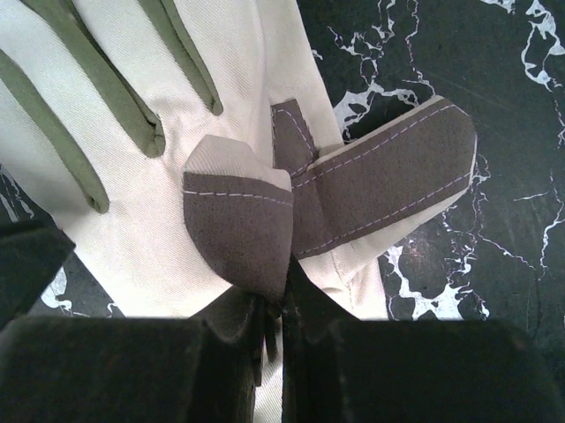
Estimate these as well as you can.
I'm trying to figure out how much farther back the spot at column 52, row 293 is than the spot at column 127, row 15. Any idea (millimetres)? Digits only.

60

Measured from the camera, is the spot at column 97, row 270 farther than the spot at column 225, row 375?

yes

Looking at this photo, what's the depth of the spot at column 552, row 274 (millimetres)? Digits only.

175

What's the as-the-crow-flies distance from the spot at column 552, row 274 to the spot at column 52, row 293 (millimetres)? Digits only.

267

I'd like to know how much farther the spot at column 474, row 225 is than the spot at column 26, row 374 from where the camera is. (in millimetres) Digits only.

141

